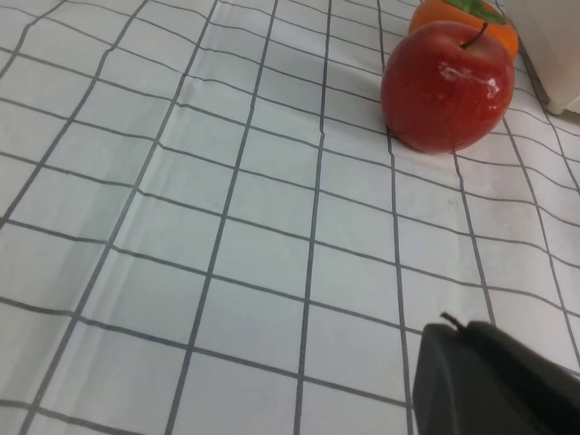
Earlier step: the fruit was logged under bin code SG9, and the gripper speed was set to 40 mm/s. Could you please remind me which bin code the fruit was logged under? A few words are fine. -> Bin code SG9
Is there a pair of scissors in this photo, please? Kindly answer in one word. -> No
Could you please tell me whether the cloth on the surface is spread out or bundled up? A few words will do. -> Spread out
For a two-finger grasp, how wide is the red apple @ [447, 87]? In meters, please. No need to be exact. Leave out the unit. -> 0.08
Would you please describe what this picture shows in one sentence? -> A shiny red apple sits in front of an orange object with a green top on a white cloth with a dark grid pattern, with part of a dark gripper at the lower right.
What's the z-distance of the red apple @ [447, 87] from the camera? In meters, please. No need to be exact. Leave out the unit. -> 0.32
